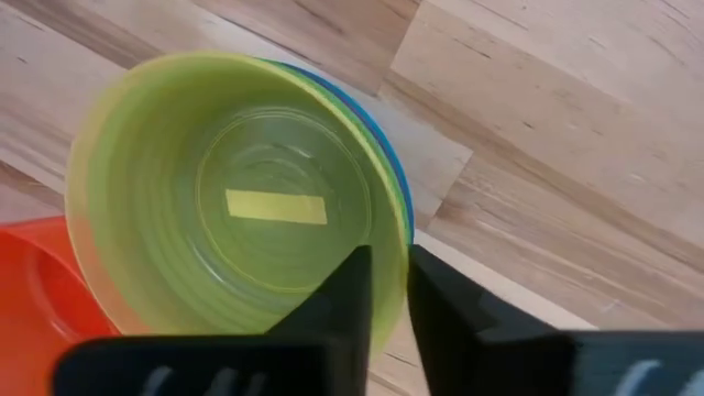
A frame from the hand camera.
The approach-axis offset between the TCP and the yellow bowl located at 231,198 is 5 centimetres.
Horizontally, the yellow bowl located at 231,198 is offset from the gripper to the left.
